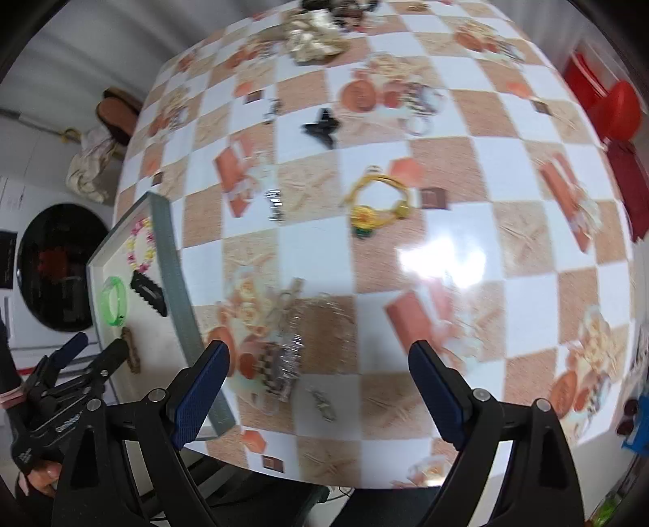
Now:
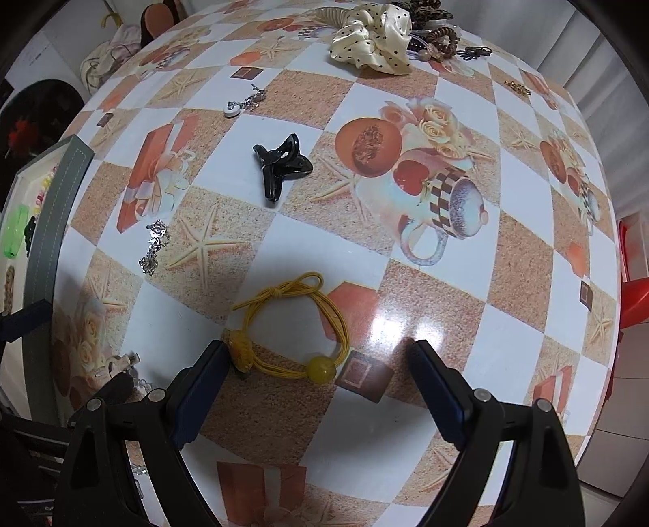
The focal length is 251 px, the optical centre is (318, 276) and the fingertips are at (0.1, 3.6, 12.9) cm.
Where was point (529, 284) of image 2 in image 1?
[491, 117]
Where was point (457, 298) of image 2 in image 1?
[451, 141]
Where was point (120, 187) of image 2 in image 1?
[217, 197]
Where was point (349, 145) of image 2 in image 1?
[351, 102]
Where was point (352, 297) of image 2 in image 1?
[401, 165]
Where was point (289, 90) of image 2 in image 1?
[292, 92]
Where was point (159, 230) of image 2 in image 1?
[272, 195]
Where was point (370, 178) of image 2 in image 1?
[371, 111]
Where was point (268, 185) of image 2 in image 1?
[326, 137]
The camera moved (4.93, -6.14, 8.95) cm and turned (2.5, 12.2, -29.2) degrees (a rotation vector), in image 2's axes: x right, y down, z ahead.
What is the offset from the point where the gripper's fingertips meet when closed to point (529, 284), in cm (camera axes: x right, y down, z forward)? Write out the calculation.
In image 1: (491, 117)
Lens distortion: too large to triangulate
Depth by eye ≈ 12.0 cm
Right of the camera ≈ 13.9 cm
Down from the camera ≈ 0.5 cm
From the fingertips = (right, down, depth) - fingertips = (13.9, 0.5, 12.0) - (0.1, 3.6, 12.9) = (13.8, -3.1, -0.9) cm
Between the fingers? no
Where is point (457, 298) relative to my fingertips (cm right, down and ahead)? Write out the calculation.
In image 1: (451, 141)
Lens distortion: too large to triangulate
Depth by eye ≈ 12.0 cm
Right of the camera ≈ 7.5 cm
Down from the camera ≈ 1.2 cm
From the fingertips = (right, down, depth) - fingertips = (7.5, 1.2, 12.0) - (0.1, 3.6, 12.9) = (7.4, -2.4, -0.9) cm
Between the fingers? no
